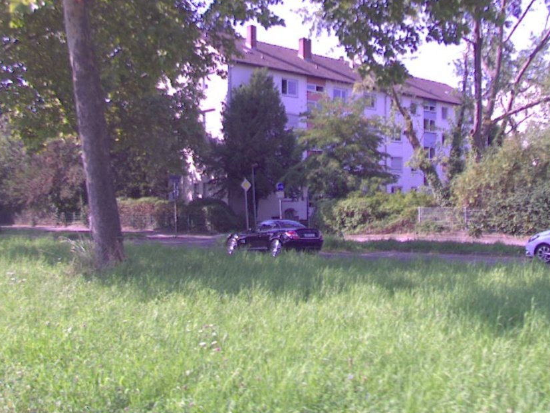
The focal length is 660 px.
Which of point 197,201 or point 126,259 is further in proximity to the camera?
point 197,201

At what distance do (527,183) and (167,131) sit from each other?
22742mm

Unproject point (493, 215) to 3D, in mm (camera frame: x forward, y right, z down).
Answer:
(27497, 9342, 370)

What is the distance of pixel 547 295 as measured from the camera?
7014 millimetres

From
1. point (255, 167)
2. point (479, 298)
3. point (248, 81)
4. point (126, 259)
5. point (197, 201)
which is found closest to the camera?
point (479, 298)

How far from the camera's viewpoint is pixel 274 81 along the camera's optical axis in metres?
53.0

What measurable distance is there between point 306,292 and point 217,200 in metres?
42.6

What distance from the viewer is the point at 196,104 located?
4241 cm

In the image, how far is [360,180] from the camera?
127 ft

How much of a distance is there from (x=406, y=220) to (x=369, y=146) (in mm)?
9878

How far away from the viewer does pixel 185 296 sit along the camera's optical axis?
8.34 m

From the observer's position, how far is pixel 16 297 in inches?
350

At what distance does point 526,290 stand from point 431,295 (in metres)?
1.15

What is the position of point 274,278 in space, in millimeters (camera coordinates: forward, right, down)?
(9494, 7, 995)

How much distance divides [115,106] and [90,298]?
35325 millimetres

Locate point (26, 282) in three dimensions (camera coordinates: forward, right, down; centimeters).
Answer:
(1073, -379, 114)

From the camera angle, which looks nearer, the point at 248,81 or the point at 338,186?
the point at 338,186

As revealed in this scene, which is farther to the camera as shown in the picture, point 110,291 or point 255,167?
point 255,167

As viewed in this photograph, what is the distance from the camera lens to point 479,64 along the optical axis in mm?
27754

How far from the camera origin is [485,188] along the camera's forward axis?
28227mm

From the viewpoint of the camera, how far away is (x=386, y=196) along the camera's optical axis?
3562cm

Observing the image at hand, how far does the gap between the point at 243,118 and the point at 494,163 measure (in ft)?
75.8

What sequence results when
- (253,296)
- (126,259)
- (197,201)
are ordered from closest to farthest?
(253,296) < (126,259) < (197,201)
